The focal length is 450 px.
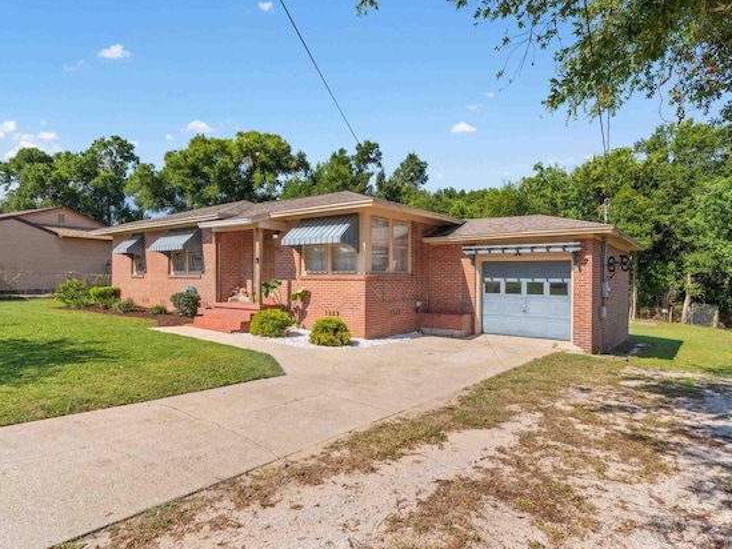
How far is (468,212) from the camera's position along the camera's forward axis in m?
33.6

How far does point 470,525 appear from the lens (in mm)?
3138

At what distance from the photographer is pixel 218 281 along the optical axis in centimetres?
1510

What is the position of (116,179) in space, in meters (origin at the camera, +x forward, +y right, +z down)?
(44.17, -24.79, -9.47)

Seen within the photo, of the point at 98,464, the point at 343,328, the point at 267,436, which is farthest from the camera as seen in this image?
the point at 343,328

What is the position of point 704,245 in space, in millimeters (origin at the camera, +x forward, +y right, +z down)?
(21974, 16454, -1392)

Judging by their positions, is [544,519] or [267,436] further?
[267,436]

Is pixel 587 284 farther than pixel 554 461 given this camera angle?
Yes

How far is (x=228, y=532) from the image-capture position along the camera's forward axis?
3.01 m

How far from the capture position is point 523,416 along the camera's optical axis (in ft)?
19.1

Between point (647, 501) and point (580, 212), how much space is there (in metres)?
29.1

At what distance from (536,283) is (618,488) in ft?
31.0

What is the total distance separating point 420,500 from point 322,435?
177 centimetres

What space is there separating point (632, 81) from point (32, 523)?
366 inches

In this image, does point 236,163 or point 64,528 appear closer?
point 64,528

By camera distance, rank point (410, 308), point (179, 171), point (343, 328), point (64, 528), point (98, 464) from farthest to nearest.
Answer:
point (179, 171) > point (410, 308) > point (343, 328) > point (98, 464) > point (64, 528)

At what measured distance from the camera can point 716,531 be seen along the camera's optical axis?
3.16m

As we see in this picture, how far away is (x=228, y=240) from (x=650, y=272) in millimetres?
22791

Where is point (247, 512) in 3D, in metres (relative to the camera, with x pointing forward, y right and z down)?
(3.28, -0.88, 1.76)

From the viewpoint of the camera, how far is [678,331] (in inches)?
814

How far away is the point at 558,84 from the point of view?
212 inches

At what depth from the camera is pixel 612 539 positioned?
303 cm

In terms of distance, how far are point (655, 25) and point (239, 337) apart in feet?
35.1
